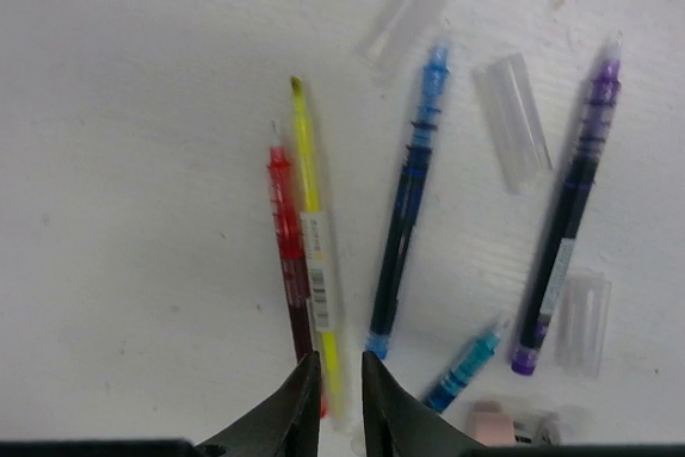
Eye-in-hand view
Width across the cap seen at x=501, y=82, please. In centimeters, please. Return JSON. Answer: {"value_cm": 1.6}
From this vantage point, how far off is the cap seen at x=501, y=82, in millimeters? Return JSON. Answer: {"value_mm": 154}
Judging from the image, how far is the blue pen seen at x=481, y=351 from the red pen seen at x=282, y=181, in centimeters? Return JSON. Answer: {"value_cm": 10.2}
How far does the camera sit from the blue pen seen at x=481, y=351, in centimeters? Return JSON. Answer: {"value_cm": 18.9}
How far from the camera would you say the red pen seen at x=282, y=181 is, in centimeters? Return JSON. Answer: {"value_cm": 16.7}
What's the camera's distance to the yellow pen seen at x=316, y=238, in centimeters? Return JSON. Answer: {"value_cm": 17.3}
